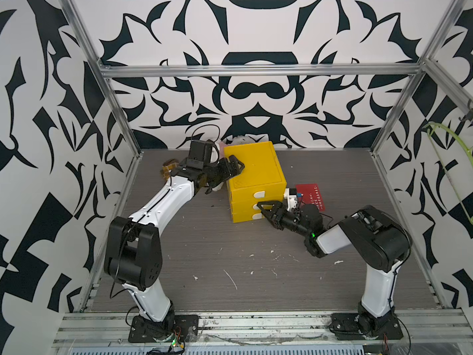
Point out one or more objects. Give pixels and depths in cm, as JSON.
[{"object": "red postcard", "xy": [310, 194], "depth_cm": 106.3}, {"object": "yellow plastic drawer cabinet", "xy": [261, 178], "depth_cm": 84.2}, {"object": "brown plaid cloth item", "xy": [165, 170], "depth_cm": 112.6}]
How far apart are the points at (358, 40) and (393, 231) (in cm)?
68.4
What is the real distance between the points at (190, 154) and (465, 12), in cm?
94.7
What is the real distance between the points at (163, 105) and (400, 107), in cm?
100.4
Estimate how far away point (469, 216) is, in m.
0.724
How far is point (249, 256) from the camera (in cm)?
89.7
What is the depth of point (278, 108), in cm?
109.9
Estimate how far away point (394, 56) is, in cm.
92.4
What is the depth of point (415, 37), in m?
0.878
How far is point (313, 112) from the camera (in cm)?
112.4
